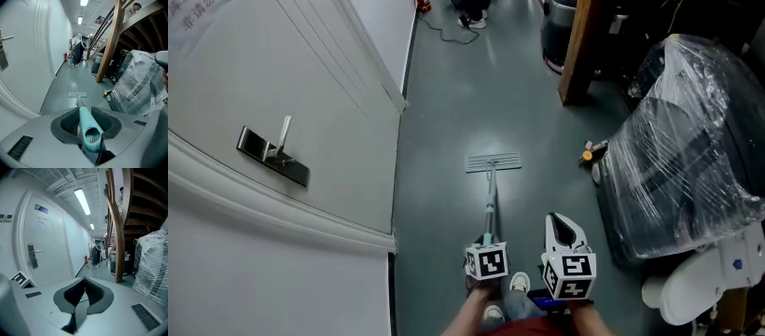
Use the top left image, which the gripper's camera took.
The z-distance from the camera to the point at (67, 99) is 110.1 cm.
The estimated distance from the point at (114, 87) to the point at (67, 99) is 111.0 cm.
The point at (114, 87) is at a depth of 98.0 cm.
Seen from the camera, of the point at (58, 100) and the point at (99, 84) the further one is the point at (99, 84).
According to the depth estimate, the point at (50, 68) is 117.5 cm from the camera.
